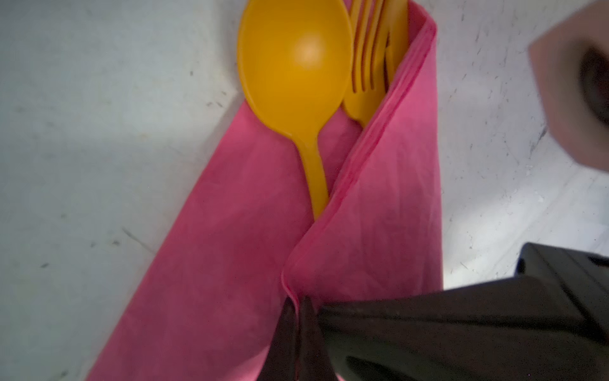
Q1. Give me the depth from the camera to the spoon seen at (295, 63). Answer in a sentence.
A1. The depth is 7.5 cm.

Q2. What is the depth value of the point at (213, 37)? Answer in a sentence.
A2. It's roughly 7.0 cm from the lens.

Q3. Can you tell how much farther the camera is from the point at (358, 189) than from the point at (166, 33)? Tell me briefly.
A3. Roughly 2.8 cm.

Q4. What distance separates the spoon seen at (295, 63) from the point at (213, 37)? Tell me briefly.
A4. roughly 2.8 cm

